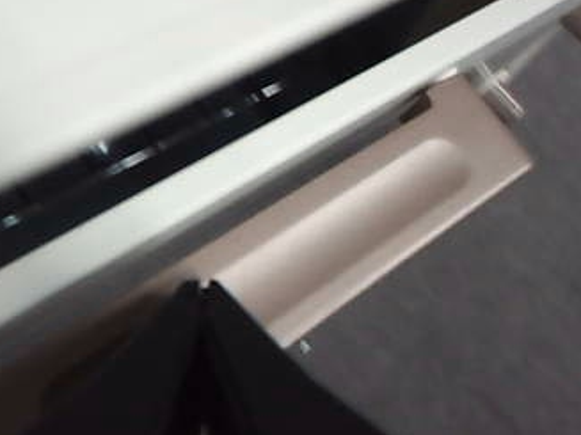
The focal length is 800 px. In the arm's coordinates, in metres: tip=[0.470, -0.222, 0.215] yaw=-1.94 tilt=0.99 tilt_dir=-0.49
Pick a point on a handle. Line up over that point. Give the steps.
Handle: at (382, 208)
Going straight down, the gripper lands at: (206, 340)
Offset right in the picture: about 0.037 m
Offset up in the picture: about 0.034 m
Picture right, in the arm's axes = (cos(yaw), sin(yaw)) = (cos(-1.94), sin(-1.94)) = (-0.361, -0.933)
Picture up, in the arm's axes = (-sin(yaw), cos(yaw)) = (0.933, -0.361)
Move = offset right * picture right + offset up * picture up = 0.037 * (-0.361, -0.933) + 0.034 * (0.933, -0.361) = (0.018, -0.047) m
Target = tip + move = (0.470, -0.222) + (0.018, -0.047) = (0.488, -0.269) m
Distance to move = sqrt(0.018^2 + (-0.047)^2) = 0.050 m
Lined up already (within 0.02 m)? 0.050 >= 0.02, so no
